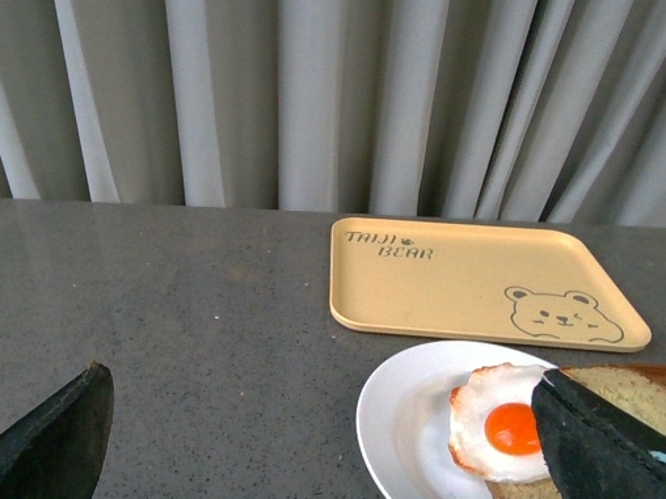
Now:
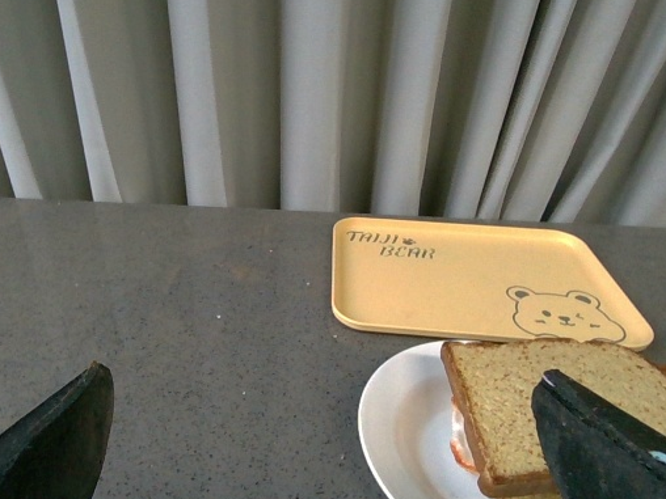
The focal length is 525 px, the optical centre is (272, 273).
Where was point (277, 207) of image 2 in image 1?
[275, 207]
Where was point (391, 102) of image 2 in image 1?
[389, 102]
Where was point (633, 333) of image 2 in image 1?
[631, 333]
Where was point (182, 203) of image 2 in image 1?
[180, 204]
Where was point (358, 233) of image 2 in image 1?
[356, 234]
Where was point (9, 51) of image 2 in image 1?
[7, 52]
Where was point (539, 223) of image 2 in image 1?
[537, 223]
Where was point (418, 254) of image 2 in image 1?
[417, 255]
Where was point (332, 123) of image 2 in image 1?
[330, 123]
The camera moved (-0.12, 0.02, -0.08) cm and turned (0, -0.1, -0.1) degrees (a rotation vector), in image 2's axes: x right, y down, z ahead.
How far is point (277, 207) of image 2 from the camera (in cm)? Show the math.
In image 1: (275, 207)
Lens distortion: small
With the camera's turn undone = (275, 207) rotated by (0, 0.1, 0.1) degrees = (276, 207)
Disparity in x = 276 − 277 = -1 px, too small to triangulate
Estimated depth ≈ 75.9 cm
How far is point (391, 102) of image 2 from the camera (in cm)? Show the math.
In image 1: (389, 102)
Lens distortion: small
With the camera's turn undone = (389, 102) rotated by (0, 0.1, 0.1) degrees = (390, 102)
Disparity in x = 390 − 391 = -1 px, too small to triangulate
Estimated depth ≈ 63.5 cm
